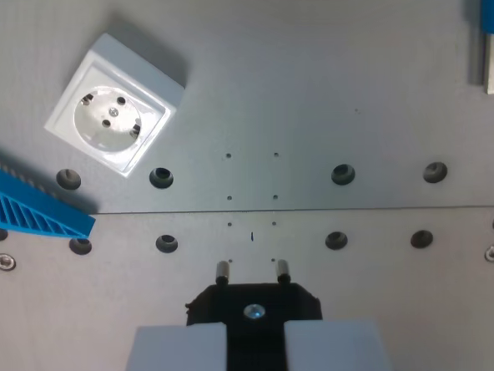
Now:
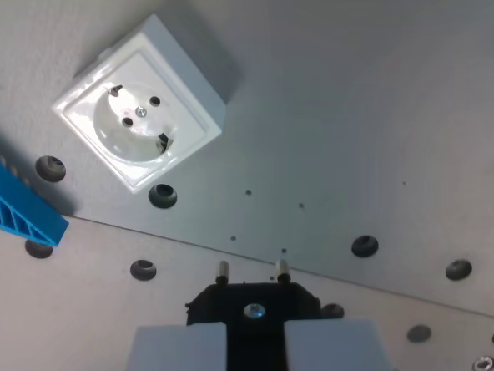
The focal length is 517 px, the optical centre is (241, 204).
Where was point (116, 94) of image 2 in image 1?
[87, 103]
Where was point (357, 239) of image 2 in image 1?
[335, 170]
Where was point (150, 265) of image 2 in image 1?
[172, 238]
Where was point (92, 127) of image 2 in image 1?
[77, 134]
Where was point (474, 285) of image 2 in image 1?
[454, 182]
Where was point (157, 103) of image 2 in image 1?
[123, 101]
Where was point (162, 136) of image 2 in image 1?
[135, 127]
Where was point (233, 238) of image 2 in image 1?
[229, 198]
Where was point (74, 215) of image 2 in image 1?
[99, 212]
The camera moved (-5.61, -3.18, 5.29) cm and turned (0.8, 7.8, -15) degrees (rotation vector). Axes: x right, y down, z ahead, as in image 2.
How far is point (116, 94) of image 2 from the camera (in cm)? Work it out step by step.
Same point in image 1: (87, 103)
Lens distortion: small
Corrected for the turn = (87, 103) rotated by (-0.8, -7.8, 15) degrees = (41, 58)
Disparity in x = 41 - 116 = -75 px
Pixels from centre = 41 - 241 = -200 px
Depth = (focal length * move right - pixels from centre * move ahead) / disparity = (517 * (-5.61) - (-200) * 5.29) / (-75) = (-2900.37 - (-1058)) / (-75) = -1842.37 / (-75) = 24.6 cm
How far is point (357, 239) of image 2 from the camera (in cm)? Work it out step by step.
Same point in image 1: (335, 170)
Lens distortion: small
Corrected for the turn = (335, 170) rotated by (-0.8, -7.8, 15) degrees = (269, 194)
Disparity in x = 269 - 357 = -88 px
Pixels from centre = 269 - 241 = 28 px
Depth = (focal length * move right - pixels from centre * move ahead) / disparity = (517 * (-5.61) - 28 * 5.29) / (-88) = (-2900.37 - 148.12) / (-88) = -3048.49 / (-88) = 34.6 cm
